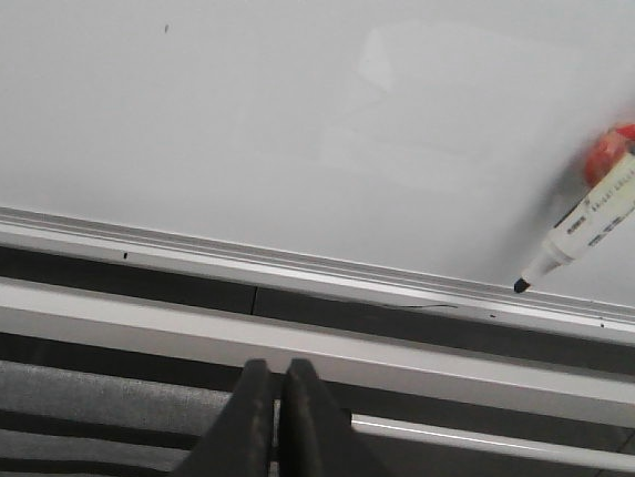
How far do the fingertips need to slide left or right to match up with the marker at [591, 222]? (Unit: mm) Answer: right 110 millimetres
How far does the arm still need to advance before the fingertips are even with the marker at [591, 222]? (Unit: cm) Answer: 8 centimetres
